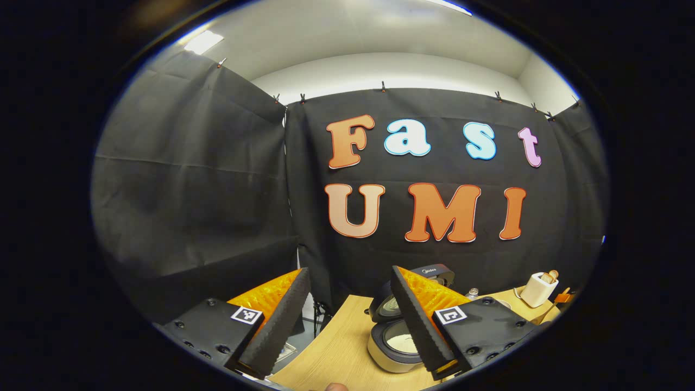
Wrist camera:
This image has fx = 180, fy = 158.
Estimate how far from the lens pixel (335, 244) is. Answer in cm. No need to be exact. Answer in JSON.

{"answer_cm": 85}

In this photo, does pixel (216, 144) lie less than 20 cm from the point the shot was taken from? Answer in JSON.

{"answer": false}

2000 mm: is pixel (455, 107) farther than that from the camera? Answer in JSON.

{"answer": false}

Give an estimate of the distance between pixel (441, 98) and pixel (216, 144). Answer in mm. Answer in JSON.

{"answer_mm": 1099}

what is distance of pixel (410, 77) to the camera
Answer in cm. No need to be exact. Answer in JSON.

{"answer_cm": 78}

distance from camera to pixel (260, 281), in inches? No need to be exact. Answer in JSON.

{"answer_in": 24}

